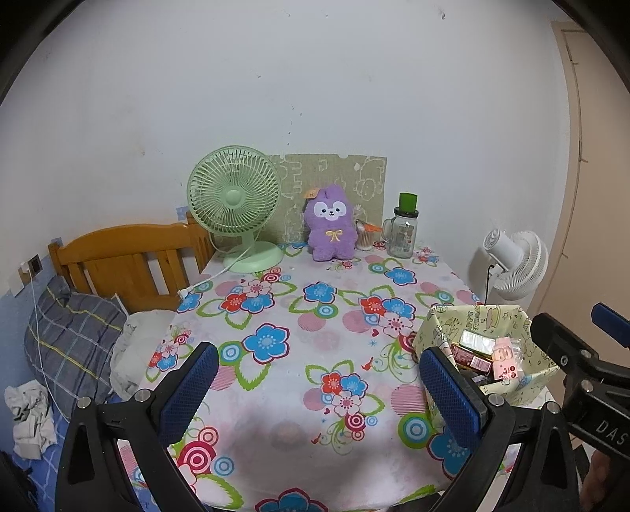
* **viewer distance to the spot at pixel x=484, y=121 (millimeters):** 591
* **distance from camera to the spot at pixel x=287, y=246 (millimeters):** 749
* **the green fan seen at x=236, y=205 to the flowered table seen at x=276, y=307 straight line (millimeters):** 233
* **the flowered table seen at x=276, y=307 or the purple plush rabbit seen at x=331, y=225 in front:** flowered table
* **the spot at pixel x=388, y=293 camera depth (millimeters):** 528
